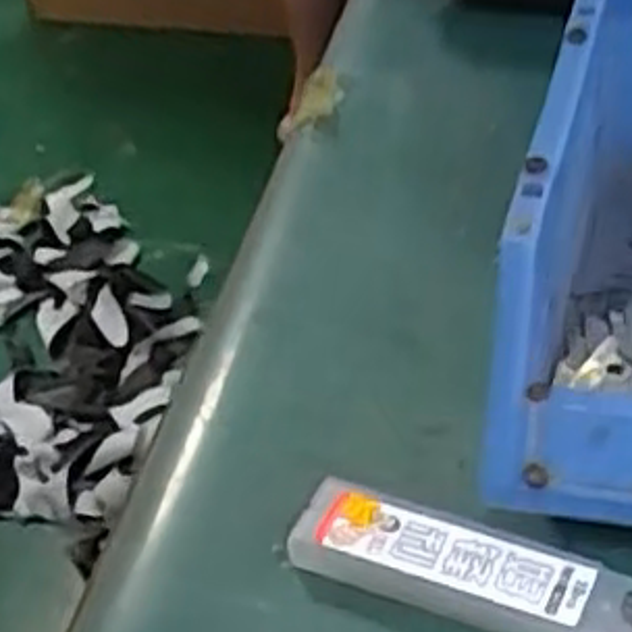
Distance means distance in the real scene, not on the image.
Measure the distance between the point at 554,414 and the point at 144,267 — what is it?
1248mm

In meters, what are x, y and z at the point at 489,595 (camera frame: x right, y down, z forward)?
(0.044, 0.071, 0.315)

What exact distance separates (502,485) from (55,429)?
108.5 cm

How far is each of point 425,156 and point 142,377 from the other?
96.9cm

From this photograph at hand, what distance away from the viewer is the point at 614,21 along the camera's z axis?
40.3 cm

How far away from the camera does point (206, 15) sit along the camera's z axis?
1.649 metres

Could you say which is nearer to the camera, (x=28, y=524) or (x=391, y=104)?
(x=391, y=104)

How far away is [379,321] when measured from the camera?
16.04 inches

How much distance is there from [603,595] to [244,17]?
1.363m

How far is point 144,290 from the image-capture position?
1.496 meters

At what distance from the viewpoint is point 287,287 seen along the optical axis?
41.3cm

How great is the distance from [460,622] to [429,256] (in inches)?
5.85

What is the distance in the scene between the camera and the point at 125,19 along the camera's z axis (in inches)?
69.18

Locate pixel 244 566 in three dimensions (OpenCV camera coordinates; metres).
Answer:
(-0.020, 0.068, 0.339)

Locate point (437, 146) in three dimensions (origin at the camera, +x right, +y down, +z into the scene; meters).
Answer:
(0.046, -0.063, 0.484)

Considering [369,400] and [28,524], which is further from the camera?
[28,524]

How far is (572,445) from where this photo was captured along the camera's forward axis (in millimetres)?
313

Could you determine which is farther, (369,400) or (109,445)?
(109,445)

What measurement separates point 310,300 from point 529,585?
0.136 meters

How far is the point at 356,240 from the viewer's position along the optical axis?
438 millimetres

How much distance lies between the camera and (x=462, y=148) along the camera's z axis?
48.1 cm

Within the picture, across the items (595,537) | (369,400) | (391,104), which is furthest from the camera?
(391,104)

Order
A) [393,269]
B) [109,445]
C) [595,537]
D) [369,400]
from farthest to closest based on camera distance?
[109,445], [393,269], [369,400], [595,537]
